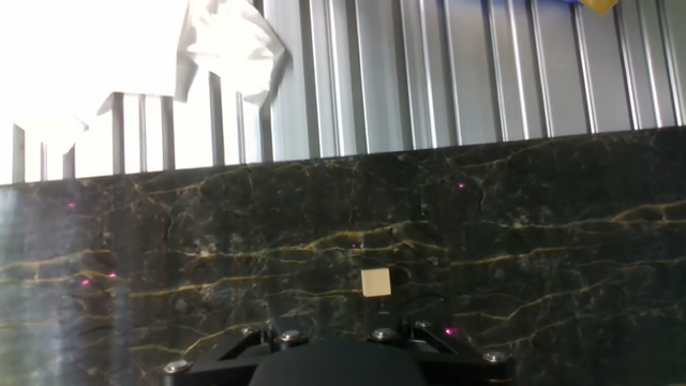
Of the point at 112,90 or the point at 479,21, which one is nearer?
the point at 112,90

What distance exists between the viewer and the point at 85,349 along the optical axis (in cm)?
37.5

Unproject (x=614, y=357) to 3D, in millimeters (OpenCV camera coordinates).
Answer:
(217, 137, 393)

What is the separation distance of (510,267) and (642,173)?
142 millimetres

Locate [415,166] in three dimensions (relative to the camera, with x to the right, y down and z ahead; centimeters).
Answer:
(5.8, -1.8, 40.6)

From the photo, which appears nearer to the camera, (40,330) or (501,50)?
(40,330)

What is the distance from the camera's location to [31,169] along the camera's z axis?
0.391m

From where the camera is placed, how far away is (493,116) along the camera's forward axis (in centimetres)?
41.6

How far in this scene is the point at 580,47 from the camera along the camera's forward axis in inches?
16.84

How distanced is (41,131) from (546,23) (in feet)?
1.433

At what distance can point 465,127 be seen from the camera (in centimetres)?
41.4

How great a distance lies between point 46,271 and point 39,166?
85mm

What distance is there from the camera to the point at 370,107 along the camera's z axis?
16.23 inches

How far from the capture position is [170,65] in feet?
1.304

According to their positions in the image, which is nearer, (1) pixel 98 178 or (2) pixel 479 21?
(1) pixel 98 178

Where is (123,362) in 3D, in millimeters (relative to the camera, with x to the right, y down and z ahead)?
(-172, 134, 375)

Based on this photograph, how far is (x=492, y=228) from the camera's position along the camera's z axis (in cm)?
40.2

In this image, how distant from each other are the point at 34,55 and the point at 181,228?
187 millimetres

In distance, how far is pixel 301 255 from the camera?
0.392m

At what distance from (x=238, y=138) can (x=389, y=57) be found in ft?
0.483

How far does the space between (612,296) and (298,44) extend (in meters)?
0.336
